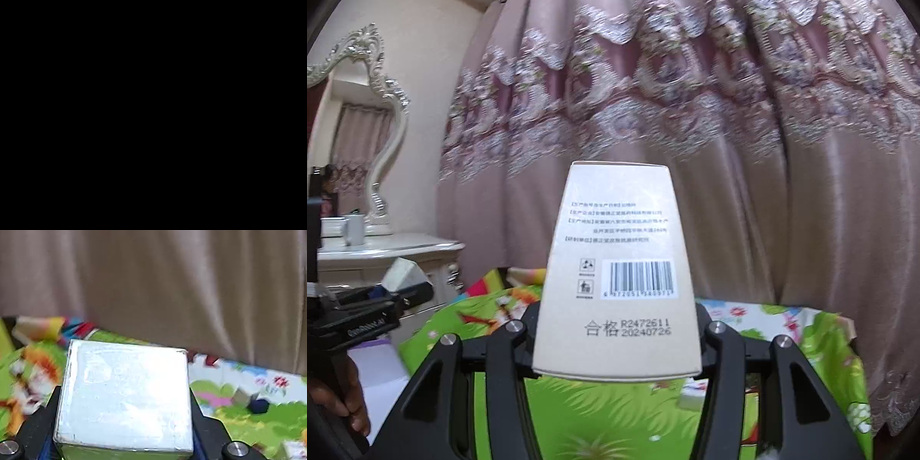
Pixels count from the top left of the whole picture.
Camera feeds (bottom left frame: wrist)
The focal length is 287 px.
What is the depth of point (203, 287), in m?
0.646
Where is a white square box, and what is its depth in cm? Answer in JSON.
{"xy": [124, 401], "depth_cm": 9.1}
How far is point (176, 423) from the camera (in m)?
0.087
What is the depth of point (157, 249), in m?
0.631
